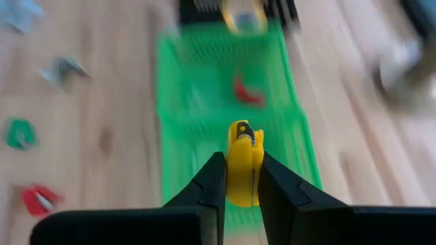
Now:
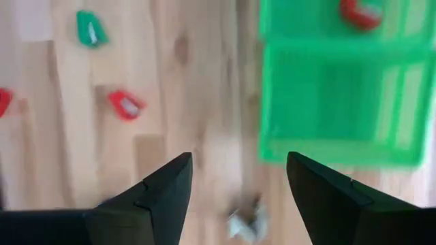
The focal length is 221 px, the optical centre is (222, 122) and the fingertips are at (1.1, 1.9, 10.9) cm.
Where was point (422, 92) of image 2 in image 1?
[305, 147]
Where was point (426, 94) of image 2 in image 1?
[307, 148]
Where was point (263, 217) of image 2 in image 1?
out of view
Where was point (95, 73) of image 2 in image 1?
[18, 174]
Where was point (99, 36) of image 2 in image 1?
[28, 140]
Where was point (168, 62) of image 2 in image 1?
[92, 155]
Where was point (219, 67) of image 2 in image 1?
[139, 154]
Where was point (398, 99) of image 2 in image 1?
[295, 158]
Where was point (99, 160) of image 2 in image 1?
out of view
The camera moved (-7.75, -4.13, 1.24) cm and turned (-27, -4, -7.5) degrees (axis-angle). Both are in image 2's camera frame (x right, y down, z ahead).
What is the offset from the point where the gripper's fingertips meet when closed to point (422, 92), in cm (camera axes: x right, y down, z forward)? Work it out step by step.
Same point in image 1: (305, 147)
Lens distortion: small
Corrected for the turn = (305, 147) rotated by (27, 4, 7.5) degrees = (331, 52)
Disparity in x = 331 − 422 = -91 px
Pixels from centre = 331 − 222 = 109 px
Depth = (focal length × move right − pixels from centre × move ahead) ÷ disparity = (221 × (-7.75) − 109 × 1.24) ÷ (-91) = (-1712.75 − 135.16) ÷ (-91) = -1847.91 ÷ (-91) = 20.3 cm
Right of the camera ≈ 18.7 cm
Down from the camera ≈ -2.8 cm
From the fingertips = (right, down, depth) − fingertips = (18.7, -2.8, 20.3) − (1.1, 1.9, 10.9) = (17.6, -4.7, 9.4) cm
Between the fingers? no
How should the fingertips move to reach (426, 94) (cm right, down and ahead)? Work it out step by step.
Same point in image 1: (307, 148)
Lens distortion: small
Corrected for the turn = (307, 148) rotated by (27, 4, 7.5) degrees = (333, 53)
Disparity in x = 333 − 426 = -93 px
Pixels from centre = 333 − 222 = 111 px
Depth = (focal length × move right − pixels from centre × move ahead) ÷ disparity = (221 × (-7.75) − 111 × 1.24) ÷ (-93) = (-1712.75 − 137.64) ÷ (-93) = -1850.39 ÷ (-93) = 19.9 cm
Right of the camera ≈ 18.6 cm
Down from the camera ≈ -2.6 cm
From the fingertips = (right, down, depth) − fingertips = (18.6, -2.6, 19.9) − (1.1, 1.9, 10.9) = (17.5, -4.5, 9.0) cm
Between the fingers? no
